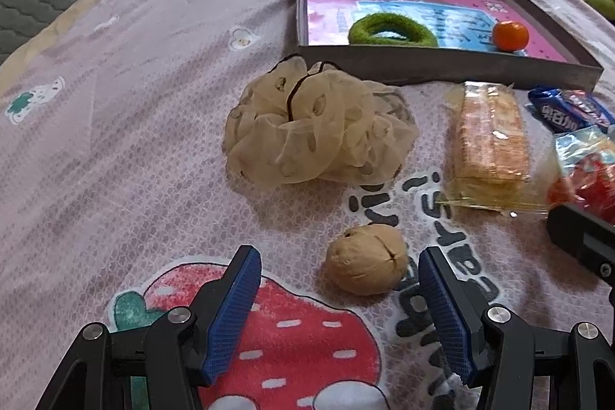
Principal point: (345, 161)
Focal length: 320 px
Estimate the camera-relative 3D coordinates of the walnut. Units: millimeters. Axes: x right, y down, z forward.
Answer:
(9, 33, 113)
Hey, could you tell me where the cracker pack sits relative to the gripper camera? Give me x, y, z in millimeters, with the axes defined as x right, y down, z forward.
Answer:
(80, -16, 156)
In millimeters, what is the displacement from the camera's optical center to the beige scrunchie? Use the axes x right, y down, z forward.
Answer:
(-12, -16, 134)
